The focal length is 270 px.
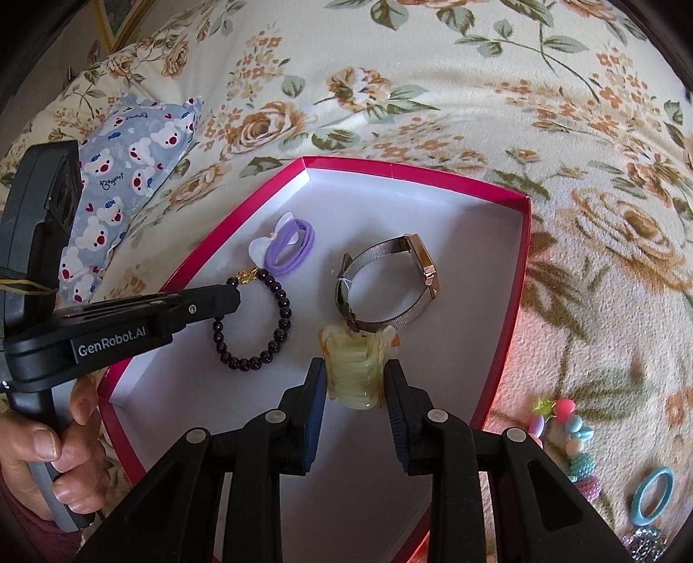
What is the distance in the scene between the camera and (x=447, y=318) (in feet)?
0.451

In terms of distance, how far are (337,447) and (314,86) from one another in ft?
1.531

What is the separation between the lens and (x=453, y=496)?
0.044 m

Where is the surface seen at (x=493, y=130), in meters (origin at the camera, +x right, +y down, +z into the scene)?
(0.171, -0.200, 0.241)

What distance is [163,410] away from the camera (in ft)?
0.446

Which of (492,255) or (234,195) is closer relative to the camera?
(492,255)

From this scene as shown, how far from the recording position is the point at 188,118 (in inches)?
17.39

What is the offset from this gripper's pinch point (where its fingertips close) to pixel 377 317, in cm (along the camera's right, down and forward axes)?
(1.4, -2.5, 1.9)

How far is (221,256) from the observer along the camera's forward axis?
0.657 ft

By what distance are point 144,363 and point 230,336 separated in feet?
0.285

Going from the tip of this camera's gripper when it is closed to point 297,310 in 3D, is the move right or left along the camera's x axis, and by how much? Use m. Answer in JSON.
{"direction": "left", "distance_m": 0.034}

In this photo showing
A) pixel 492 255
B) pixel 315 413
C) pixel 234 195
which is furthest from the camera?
pixel 234 195

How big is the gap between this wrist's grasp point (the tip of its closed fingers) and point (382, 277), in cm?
6.2

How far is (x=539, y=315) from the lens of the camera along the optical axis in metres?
0.127

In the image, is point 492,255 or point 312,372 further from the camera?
point 492,255

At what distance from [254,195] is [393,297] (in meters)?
0.150

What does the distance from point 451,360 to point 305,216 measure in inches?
6.44

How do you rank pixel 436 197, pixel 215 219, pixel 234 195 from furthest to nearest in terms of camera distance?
pixel 234 195
pixel 215 219
pixel 436 197

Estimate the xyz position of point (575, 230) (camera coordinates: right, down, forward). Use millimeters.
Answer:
(169, -50, 144)

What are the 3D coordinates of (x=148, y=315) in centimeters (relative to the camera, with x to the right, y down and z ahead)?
(-8.4, 0.8, 8.7)

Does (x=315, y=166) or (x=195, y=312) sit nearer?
(x=195, y=312)

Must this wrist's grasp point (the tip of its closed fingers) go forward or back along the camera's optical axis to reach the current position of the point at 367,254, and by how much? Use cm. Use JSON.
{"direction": "forward", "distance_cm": 3.8}

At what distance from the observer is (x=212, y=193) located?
0.332 metres

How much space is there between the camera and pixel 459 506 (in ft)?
0.135

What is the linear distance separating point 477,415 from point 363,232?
144mm

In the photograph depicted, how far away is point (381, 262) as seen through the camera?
0.559 ft

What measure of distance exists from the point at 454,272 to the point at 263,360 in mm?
125
